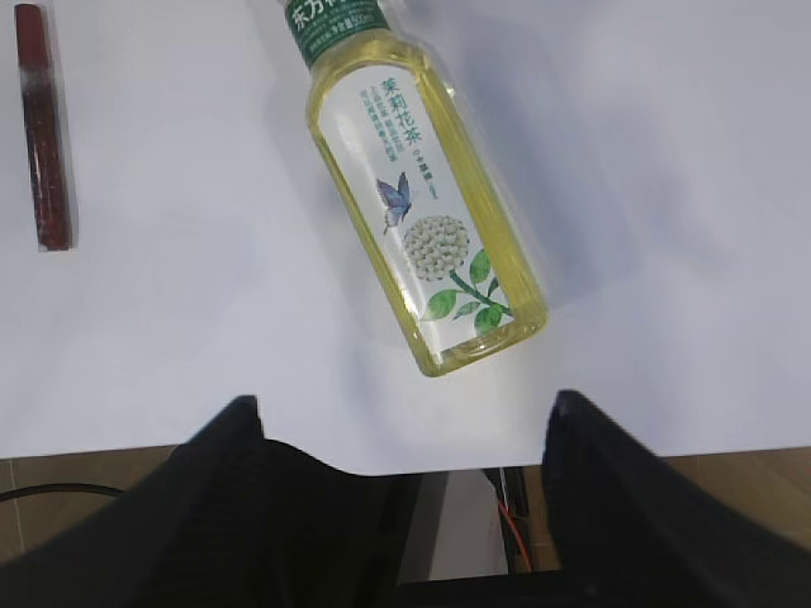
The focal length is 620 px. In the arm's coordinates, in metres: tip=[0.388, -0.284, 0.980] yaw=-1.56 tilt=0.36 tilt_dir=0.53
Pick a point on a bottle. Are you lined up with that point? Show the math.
Bottle: pixel (415, 184)
Where the gripper would land: (453, 307)
Gap right in the picture ≈ -0.015 m
Gap up in the picture ≈ 0.048 m
Picture right, in the arm's axes = (cos(yaw), sin(yaw)) = (cos(-1.56), sin(-1.56)) = (0.011, -1.000)
Picture up, in the arm's axes = (-sin(yaw), cos(yaw)) = (1.000, 0.011)
Move = gap right · picture right + gap up · picture up = -0.015 · (0.011, -1.000) + 0.048 · (1.000, 0.011) = (0.048, 0.016) m
Goal = tip + move = (0.388, -0.284) + (0.048, 0.016) = (0.436, -0.268) m
Length of the move = √(0.048² + 0.016²) = 0.051 m
Lined up (within 0.02 m)? 0.051 ≥ 0.02, so no
